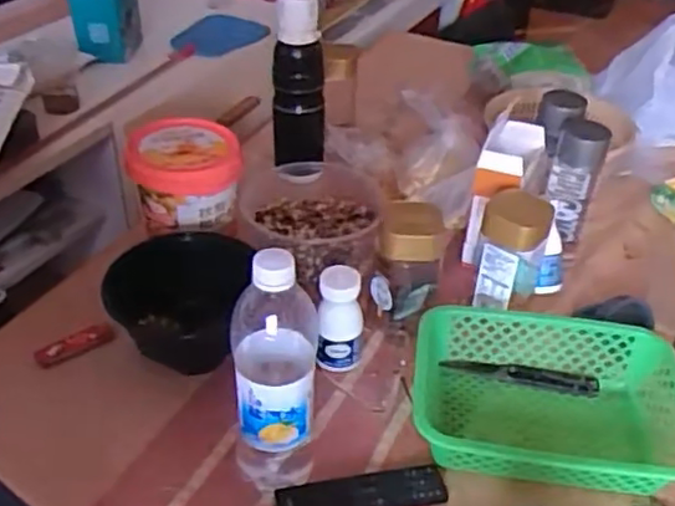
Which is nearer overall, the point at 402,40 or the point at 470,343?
the point at 470,343

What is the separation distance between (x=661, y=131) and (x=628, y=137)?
0.510ft

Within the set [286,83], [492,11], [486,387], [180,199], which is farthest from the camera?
[492,11]

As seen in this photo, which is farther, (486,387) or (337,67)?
(337,67)

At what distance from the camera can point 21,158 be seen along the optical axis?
35.16 inches

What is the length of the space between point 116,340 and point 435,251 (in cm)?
34.6

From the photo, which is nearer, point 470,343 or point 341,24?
point 470,343

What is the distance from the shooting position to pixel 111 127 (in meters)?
0.949

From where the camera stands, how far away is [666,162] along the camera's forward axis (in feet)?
3.801

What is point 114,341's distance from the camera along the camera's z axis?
0.781 m

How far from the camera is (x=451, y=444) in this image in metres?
0.629

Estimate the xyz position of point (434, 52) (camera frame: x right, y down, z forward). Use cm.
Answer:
(18.1, -37.3, 139.2)

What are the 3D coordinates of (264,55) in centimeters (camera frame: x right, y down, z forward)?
(-11.7, -31.5, 118.9)

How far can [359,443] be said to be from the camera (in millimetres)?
688

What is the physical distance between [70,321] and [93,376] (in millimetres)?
70

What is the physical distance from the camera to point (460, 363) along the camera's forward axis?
772mm

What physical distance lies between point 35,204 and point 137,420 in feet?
1.408

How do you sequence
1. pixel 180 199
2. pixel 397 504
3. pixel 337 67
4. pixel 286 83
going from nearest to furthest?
pixel 397 504 < pixel 180 199 < pixel 286 83 < pixel 337 67

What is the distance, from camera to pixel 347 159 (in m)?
1.000

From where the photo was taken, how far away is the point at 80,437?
0.719 meters

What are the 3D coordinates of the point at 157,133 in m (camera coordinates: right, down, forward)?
(-0.215, -0.142, 0.887)

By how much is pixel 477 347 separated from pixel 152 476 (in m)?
0.343

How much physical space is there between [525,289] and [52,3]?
88.3cm
